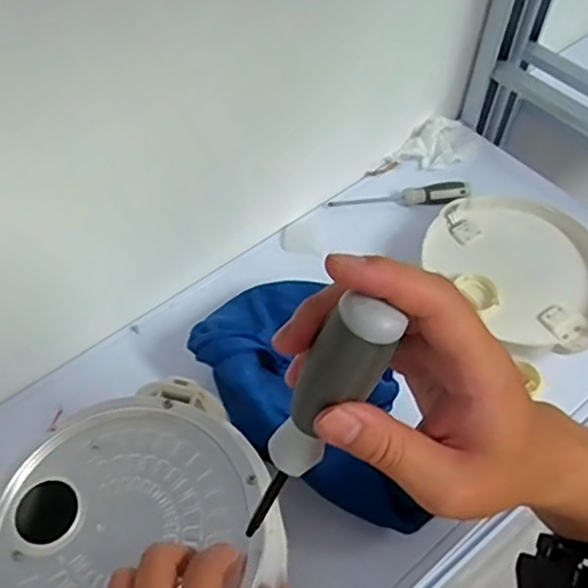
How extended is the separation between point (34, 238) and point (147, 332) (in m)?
0.171

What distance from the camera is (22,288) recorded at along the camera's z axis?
2.312ft

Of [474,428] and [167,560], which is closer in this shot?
[474,428]

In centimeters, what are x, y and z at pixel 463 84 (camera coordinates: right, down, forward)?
(24.6, -30.4, 89.6)

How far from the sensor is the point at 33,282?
2.333ft

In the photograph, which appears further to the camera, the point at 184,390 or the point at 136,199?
the point at 136,199

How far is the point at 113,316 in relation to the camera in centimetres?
76.4

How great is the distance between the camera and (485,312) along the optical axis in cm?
71.1

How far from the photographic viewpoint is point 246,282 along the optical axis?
771mm

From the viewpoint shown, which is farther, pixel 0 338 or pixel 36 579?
pixel 0 338

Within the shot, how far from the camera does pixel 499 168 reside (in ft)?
3.033

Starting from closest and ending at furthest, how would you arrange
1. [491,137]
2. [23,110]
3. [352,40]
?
[23,110] → [352,40] → [491,137]

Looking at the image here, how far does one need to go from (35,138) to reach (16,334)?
225mm

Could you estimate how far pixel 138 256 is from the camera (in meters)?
0.768

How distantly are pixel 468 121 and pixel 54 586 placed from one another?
0.831 metres

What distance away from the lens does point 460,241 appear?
76.1 centimetres

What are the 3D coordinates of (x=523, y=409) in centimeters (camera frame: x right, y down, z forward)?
(9.5, 4.8, 26.0)

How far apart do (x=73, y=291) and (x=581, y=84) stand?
28.17 inches

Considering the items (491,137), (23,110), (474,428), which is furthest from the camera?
(491,137)

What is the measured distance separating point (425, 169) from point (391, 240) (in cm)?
13.2

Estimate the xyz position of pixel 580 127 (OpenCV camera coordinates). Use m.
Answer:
(0.377, -0.219, 0.819)

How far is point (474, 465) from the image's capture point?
254 mm

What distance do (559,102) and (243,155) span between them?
1.422 feet
